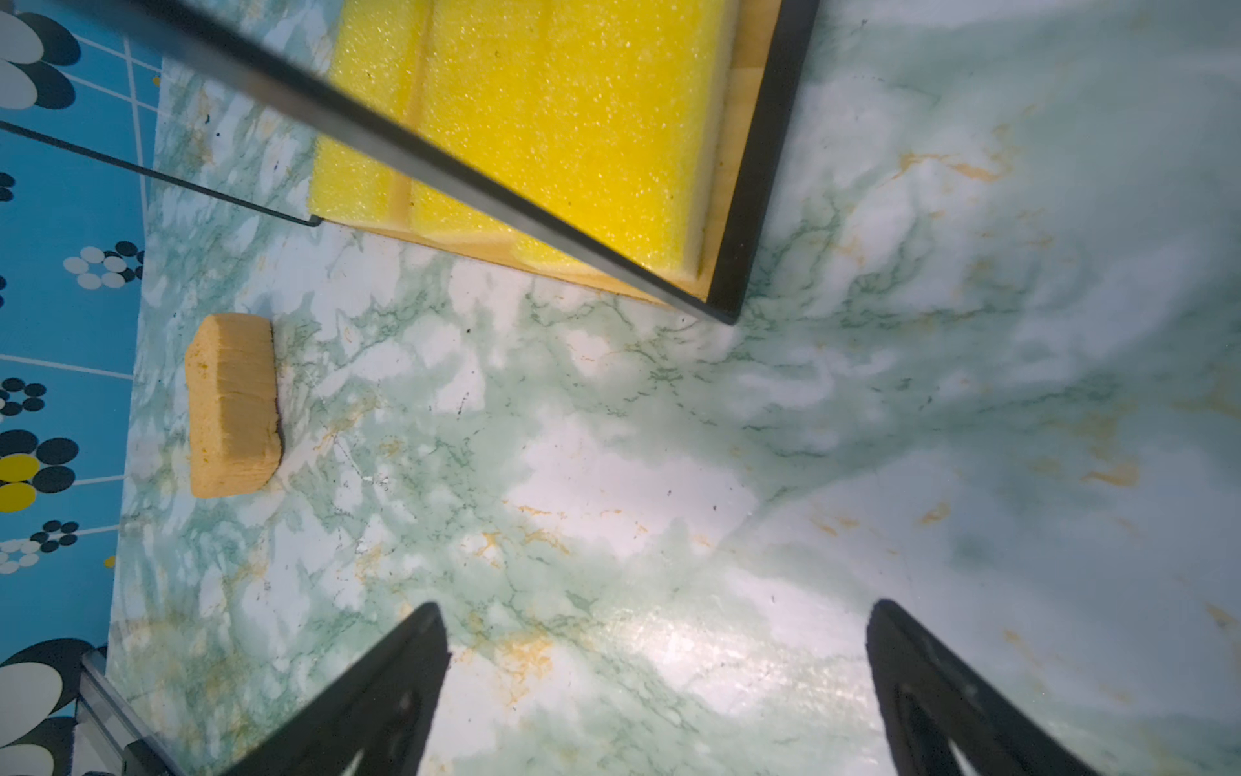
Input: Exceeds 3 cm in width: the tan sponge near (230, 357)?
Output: Yes
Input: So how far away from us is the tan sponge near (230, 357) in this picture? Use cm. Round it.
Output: 30
